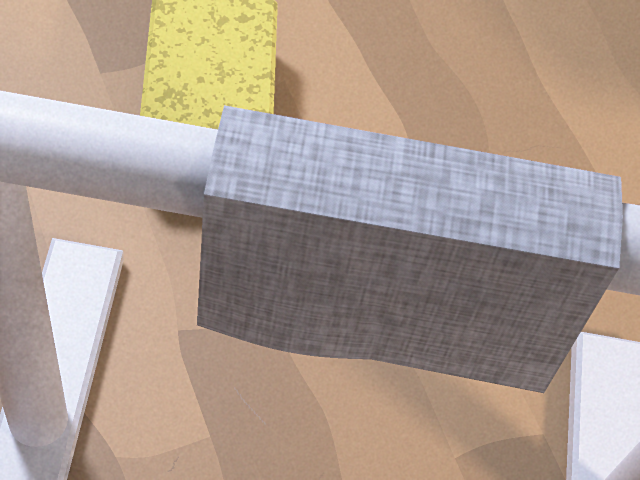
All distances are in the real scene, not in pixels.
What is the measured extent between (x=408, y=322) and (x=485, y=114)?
27.4cm

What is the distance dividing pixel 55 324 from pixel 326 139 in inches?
8.92

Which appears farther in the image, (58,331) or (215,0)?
(215,0)

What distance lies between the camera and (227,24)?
21.52 inches

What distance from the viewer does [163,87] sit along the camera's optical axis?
526 millimetres

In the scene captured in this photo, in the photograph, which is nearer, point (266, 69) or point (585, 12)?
point (266, 69)

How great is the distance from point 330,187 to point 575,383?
24.6 centimetres

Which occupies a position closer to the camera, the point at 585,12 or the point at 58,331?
the point at 58,331

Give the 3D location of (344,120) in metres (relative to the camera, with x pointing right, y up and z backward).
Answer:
(0.011, 0.056, -0.574)

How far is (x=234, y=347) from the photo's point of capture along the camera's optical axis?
0.511 metres

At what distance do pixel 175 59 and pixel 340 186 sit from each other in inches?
10.06

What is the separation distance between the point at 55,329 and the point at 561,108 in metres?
0.262

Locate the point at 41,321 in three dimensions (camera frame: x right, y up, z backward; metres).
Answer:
(-0.088, -0.026, -0.389)

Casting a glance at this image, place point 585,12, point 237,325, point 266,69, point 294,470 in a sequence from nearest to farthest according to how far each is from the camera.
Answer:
point 237,325 < point 294,470 < point 266,69 < point 585,12

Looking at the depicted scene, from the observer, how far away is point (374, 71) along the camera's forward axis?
59.1cm

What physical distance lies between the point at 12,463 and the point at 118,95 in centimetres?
18.4

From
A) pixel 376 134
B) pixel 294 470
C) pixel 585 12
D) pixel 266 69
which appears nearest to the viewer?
pixel 376 134

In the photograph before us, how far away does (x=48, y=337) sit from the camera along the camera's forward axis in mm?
404

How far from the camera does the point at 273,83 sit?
53.5 cm

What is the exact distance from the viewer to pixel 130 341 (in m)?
0.507

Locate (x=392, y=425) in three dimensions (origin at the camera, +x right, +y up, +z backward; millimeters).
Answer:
(29, -75, -501)

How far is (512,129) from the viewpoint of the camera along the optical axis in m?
0.582

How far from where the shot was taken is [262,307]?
33.2cm
